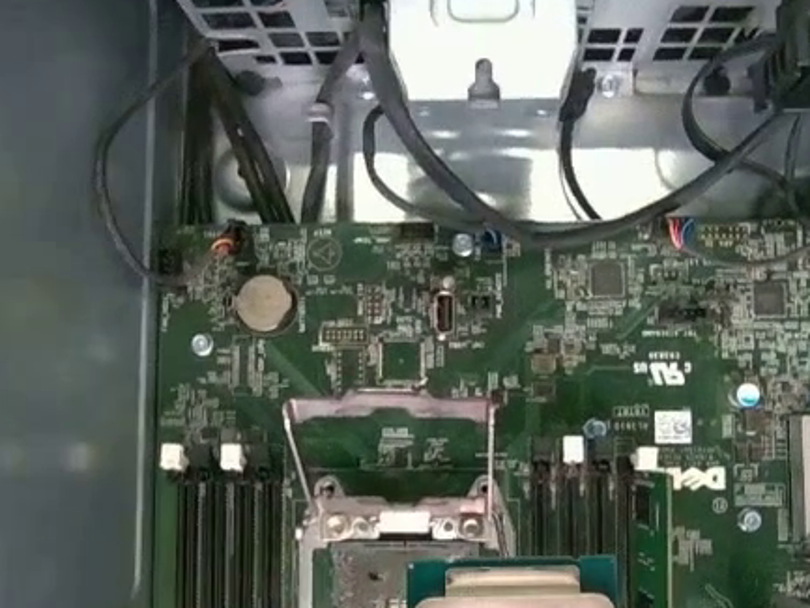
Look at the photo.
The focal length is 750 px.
Q1. If paint floods the photo upward from the bottom, does the socket stay clear of it longer than the coin battery at (264, 304)?
A1. No

Q2. From the camera's own point of view, is the coin battery at (264, 304) toward its right or left?
A2. Left

Q3. Which way should I slide the crop box to centre the coin battery at (264, 304), right or left?
A3. Left

